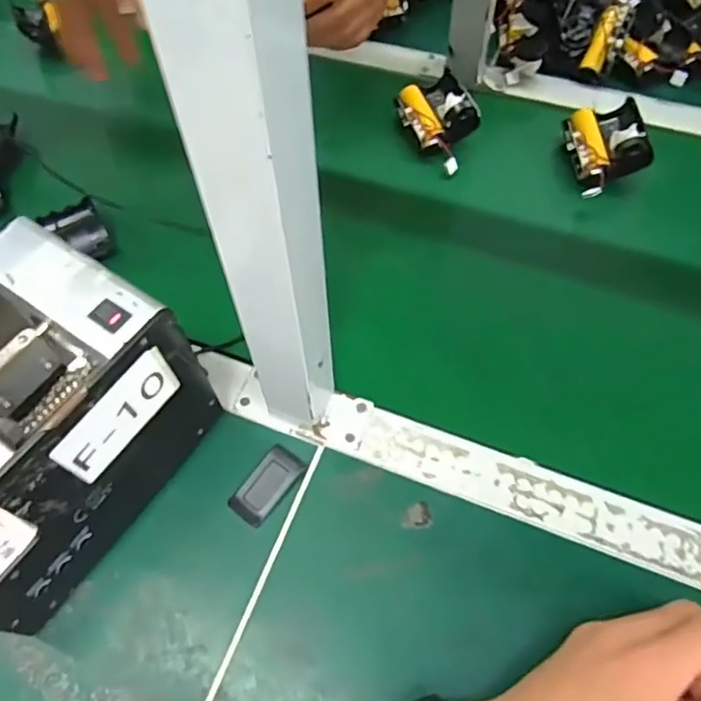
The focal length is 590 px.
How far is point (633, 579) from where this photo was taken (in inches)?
15.07

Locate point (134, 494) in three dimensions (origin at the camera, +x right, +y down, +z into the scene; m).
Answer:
(-0.147, 0.098, 0.401)

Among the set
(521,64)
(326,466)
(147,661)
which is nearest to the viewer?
(147,661)

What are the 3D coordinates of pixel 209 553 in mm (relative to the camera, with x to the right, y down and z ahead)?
(-94, 134, 393)

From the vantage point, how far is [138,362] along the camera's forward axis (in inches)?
12.62

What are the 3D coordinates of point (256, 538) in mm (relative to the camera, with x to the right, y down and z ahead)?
(-63, 124, 395)

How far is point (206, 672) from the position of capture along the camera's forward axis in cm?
36.1

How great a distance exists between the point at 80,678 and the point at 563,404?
420 mm

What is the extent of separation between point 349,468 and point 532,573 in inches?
5.38

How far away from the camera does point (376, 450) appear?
42.8cm

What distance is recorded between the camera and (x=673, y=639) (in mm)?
309

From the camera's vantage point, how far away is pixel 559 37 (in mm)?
617

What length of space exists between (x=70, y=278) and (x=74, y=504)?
12.6 centimetres

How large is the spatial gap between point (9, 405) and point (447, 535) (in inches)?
11.12

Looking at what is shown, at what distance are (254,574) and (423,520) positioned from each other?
116 millimetres

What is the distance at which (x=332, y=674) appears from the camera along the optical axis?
0.364 meters

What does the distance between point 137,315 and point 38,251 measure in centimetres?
8.2

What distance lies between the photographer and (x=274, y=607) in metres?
0.378

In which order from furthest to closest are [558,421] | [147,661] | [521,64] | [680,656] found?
[521,64] > [558,421] > [147,661] > [680,656]

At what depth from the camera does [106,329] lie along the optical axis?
30.8cm

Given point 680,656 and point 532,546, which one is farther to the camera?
point 532,546

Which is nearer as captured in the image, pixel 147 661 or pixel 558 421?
pixel 147 661

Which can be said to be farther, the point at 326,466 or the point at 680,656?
the point at 326,466
